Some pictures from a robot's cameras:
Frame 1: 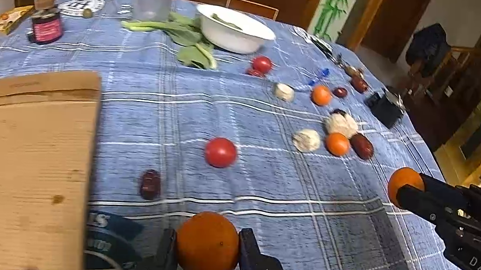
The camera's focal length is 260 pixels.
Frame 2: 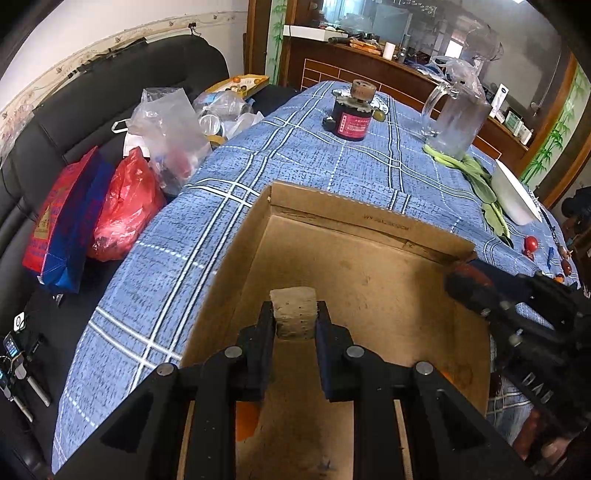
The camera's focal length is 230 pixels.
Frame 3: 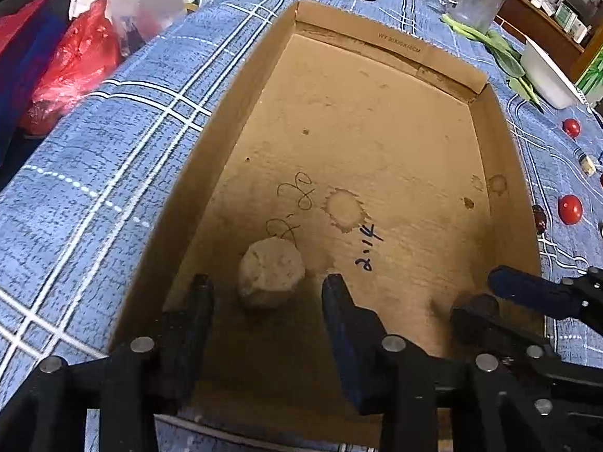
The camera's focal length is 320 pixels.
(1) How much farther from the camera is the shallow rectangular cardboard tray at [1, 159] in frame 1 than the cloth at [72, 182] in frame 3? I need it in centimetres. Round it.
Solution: 5
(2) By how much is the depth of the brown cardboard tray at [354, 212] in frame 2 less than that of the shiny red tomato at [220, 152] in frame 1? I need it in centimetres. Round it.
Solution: 7
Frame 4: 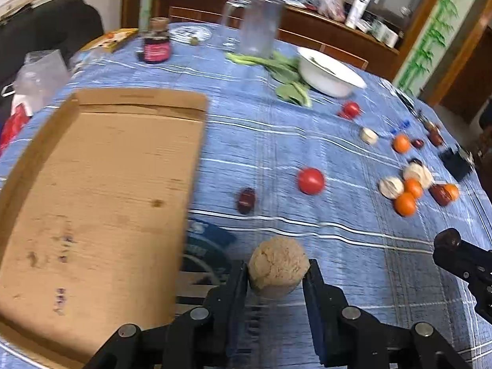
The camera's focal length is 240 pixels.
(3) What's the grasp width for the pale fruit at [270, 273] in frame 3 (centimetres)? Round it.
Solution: 3
